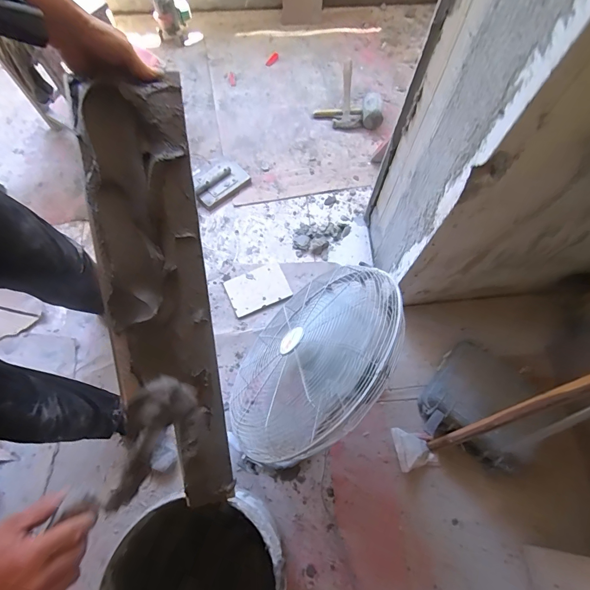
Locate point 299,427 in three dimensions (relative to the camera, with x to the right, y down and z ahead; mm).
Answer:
(13, 344, 928)

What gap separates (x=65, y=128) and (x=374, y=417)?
4.656ft

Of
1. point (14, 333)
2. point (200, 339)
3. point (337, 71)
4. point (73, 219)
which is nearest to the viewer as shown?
point (200, 339)

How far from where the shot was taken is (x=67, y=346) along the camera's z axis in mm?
1054

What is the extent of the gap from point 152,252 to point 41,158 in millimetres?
1073

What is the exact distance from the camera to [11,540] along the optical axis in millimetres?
350

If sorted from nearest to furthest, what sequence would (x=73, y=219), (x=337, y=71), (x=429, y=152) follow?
(x=429, y=152) < (x=73, y=219) < (x=337, y=71)

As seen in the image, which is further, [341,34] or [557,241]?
[341,34]

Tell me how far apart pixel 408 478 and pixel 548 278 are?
69.8cm

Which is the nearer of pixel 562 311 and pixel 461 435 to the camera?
pixel 461 435

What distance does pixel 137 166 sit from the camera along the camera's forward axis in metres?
0.53

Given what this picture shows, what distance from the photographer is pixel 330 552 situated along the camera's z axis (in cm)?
88.6

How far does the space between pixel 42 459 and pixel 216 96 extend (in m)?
1.35

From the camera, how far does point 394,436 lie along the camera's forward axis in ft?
3.11

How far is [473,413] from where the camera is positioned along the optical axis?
2.968 ft

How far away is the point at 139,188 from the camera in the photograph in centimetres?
52.7

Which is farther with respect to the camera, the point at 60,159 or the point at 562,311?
the point at 60,159

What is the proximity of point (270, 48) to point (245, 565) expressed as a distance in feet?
5.75

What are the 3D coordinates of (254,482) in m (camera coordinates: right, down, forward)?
(-0.107, 0.496, 0.948)

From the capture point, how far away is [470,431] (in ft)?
2.81

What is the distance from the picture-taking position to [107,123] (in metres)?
0.51

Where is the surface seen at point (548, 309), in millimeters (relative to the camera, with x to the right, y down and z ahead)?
(788, 44, 1113)

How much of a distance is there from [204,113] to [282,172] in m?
0.38
